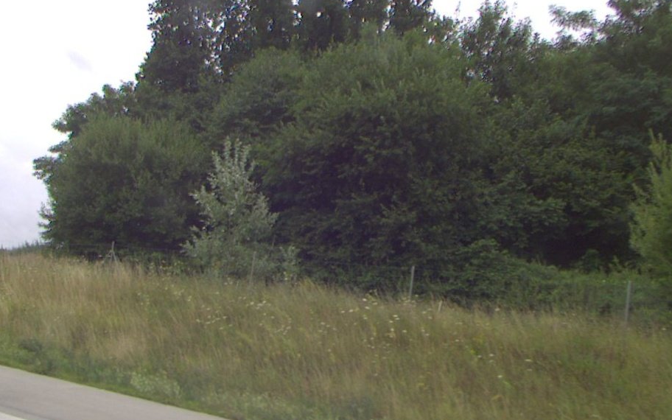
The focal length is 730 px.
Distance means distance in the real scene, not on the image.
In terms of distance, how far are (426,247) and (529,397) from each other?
14.9 meters

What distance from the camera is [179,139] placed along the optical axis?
36298 mm

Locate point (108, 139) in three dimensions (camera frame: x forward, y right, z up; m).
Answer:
(36.99, -11.69, 3.49)

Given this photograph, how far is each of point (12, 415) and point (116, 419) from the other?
1163 mm

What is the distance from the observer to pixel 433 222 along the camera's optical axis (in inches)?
1153

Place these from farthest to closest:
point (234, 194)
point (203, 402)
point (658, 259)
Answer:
point (234, 194)
point (658, 259)
point (203, 402)

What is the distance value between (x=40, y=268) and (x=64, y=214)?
16522mm

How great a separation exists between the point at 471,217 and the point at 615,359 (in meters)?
16.4

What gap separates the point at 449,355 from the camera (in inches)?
555

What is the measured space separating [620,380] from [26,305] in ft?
42.8

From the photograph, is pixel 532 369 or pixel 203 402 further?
pixel 532 369

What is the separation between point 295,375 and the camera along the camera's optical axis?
1397 centimetres

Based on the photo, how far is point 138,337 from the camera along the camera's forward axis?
1598 centimetres

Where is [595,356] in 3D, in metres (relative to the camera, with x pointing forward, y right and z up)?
(13.47, 4.65, -2.56)

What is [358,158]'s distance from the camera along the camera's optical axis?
29433 mm

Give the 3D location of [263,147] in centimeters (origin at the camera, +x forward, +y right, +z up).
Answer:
(3157, -317, 258)

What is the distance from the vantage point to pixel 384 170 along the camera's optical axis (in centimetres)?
2857

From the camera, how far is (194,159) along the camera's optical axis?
38.0 m

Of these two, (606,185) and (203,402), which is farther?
(606,185)

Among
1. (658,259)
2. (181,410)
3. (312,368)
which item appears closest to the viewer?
(181,410)

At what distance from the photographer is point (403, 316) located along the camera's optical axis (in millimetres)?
15902

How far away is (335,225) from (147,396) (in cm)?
2048

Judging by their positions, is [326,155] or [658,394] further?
[326,155]
